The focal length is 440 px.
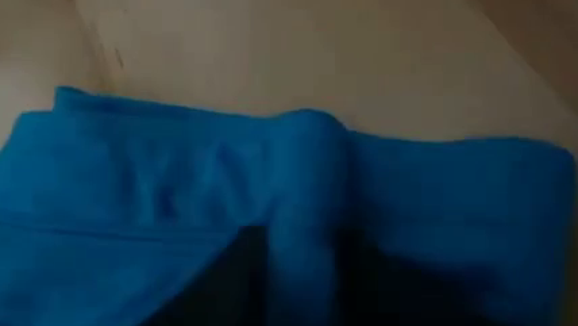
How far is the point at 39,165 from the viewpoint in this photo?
5.33 inches

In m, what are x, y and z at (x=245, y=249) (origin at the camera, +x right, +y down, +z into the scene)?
(-0.009, 0.018, 0.091)

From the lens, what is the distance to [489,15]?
0.108 metres

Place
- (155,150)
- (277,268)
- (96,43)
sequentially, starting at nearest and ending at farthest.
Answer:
(277,268)
(155,150)
(96,43)

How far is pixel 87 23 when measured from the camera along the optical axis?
18.0 cm

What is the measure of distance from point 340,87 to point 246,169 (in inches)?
1.34

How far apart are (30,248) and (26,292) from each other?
1.4 cm

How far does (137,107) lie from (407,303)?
10.8cm

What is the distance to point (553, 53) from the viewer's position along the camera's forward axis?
100 mm

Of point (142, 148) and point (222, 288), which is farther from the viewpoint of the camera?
point (142, 148)

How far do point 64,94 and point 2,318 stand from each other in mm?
76

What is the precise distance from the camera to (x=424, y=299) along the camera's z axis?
0.071 meters

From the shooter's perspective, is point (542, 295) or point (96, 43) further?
point (96, 43)

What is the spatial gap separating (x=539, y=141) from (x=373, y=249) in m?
0.043

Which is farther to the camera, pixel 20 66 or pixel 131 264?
pixel 20 66

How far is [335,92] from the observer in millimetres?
122

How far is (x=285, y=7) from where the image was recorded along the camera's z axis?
0.442ft

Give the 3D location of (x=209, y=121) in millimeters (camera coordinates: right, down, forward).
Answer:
(-24, -12, 130)

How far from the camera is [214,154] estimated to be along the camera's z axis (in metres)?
0.124

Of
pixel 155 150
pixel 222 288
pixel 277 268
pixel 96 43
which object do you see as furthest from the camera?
pixel 96 43

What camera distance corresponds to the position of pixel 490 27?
107 millimetres

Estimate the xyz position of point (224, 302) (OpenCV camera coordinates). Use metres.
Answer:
(-0.010, 0.022, 0.068)

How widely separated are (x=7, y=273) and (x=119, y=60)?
86mm
